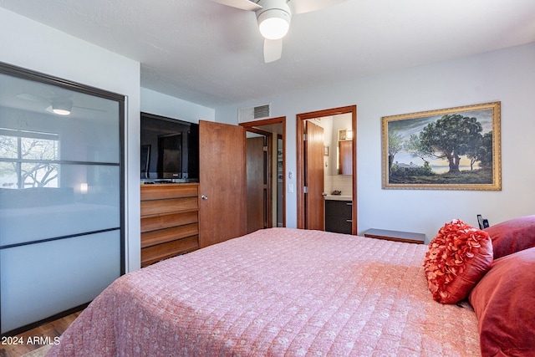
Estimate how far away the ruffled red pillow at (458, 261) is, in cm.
99.4
